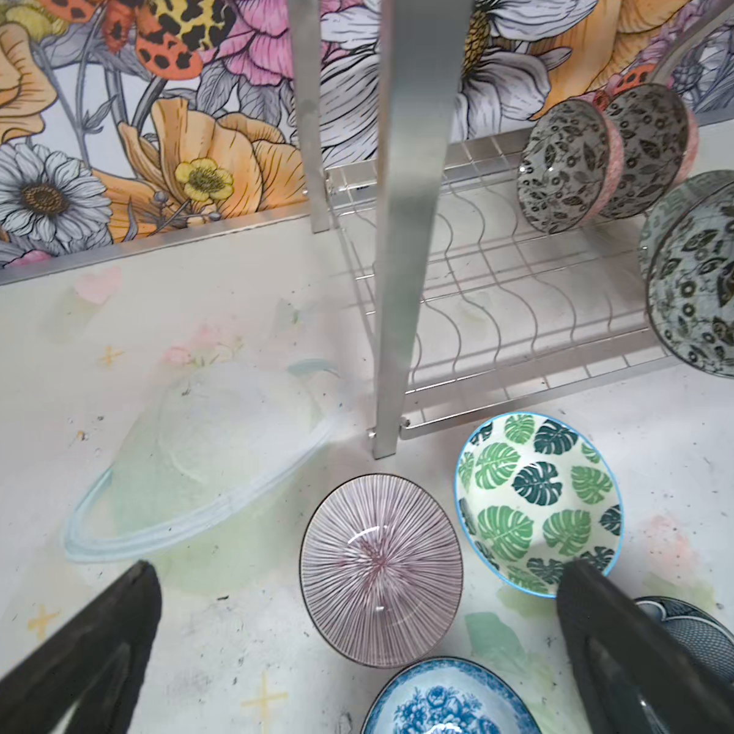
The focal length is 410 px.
Determine the axial distance between the fingertips and the green leaf bowl at (537,500). A rough figure will do.
Answer:
around 8 inches
can u tell if the green leaf bowl at (537,500) is left or right of gripper
Answer:
right
